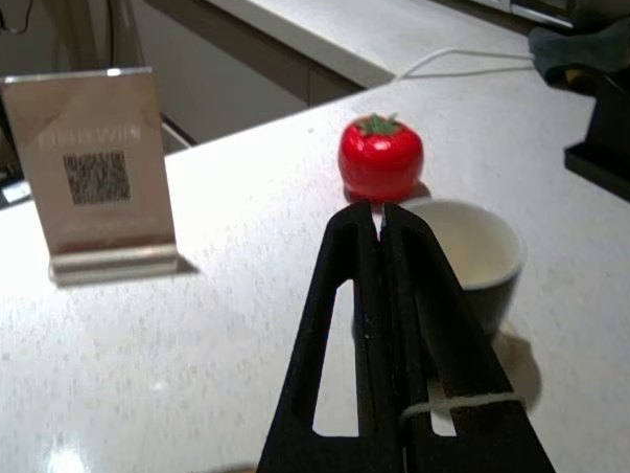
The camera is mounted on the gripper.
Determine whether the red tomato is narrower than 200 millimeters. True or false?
True.
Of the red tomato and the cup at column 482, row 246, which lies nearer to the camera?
The cup.
